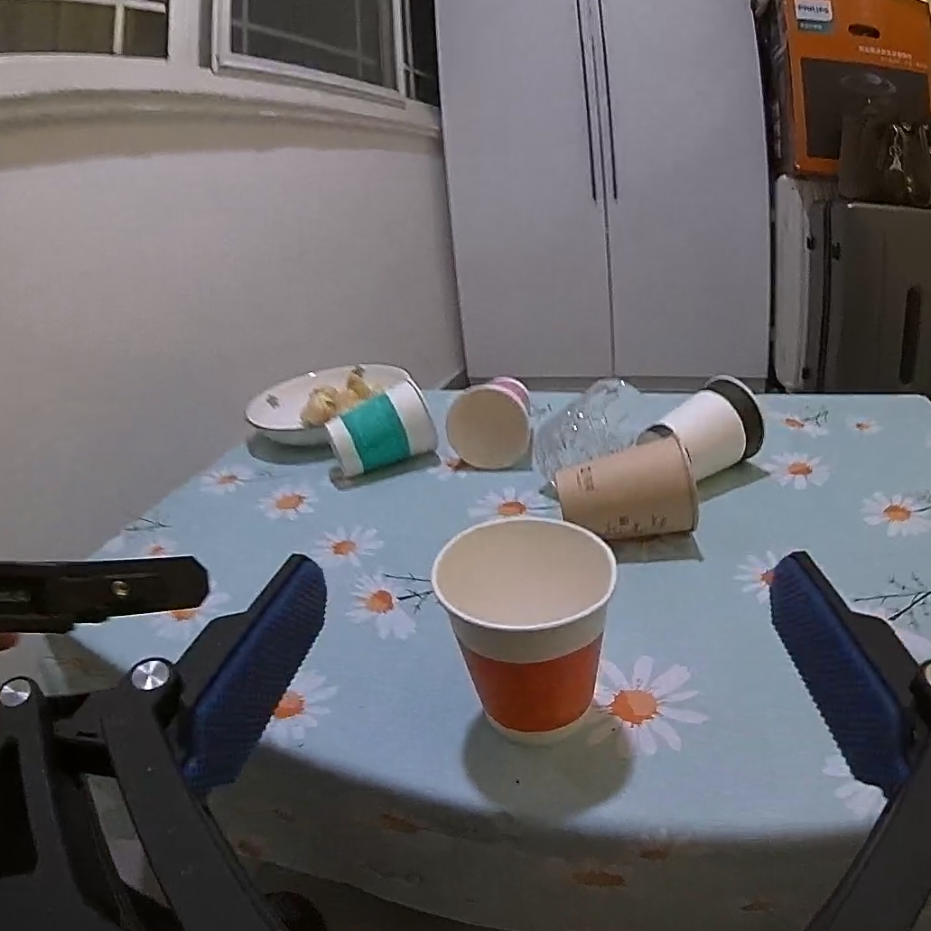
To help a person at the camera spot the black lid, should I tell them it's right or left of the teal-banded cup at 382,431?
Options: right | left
right

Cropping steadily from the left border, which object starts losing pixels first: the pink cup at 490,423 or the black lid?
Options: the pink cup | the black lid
the pink cup

